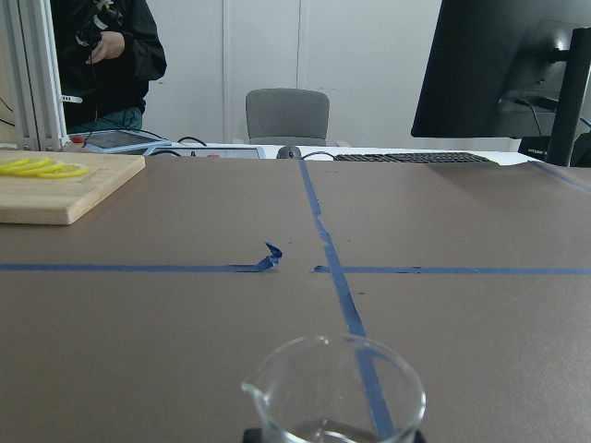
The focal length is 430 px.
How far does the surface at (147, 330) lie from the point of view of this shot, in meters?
0.254

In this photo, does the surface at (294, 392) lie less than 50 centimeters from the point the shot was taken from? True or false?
True.

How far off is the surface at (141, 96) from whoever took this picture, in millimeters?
1669

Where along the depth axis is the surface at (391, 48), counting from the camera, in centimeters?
248.5

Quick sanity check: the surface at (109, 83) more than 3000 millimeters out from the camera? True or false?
False.

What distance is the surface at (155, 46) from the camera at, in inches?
63.4

